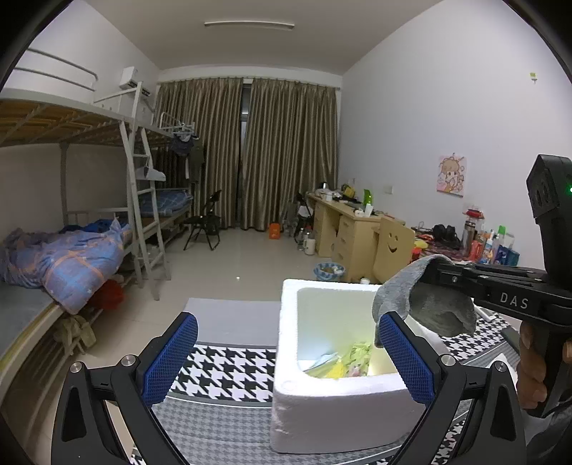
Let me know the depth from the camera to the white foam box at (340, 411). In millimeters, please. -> 138 millimeters.
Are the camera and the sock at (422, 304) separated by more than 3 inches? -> Yes.
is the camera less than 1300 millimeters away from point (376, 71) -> No.
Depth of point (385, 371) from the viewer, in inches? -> 10.2 inches.
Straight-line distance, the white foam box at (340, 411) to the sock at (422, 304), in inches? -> 4.5 inches.
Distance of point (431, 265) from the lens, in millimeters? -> 152 millimeters.
